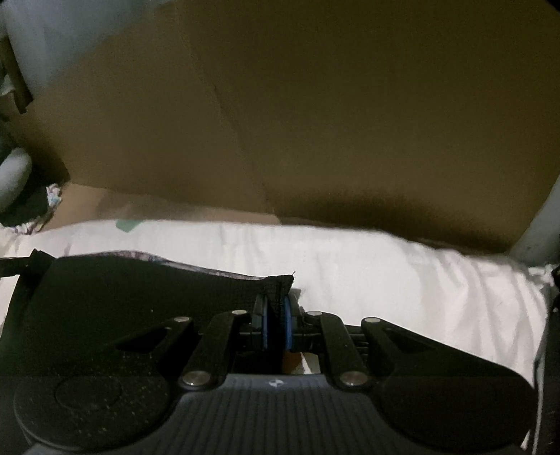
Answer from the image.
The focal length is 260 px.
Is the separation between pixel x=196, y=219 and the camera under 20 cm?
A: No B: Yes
A
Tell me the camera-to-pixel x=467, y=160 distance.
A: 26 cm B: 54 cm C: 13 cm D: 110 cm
C
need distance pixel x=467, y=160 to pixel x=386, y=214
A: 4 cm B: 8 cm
B
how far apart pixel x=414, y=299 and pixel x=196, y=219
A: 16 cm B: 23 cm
B
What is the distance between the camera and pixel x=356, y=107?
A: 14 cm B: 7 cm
A
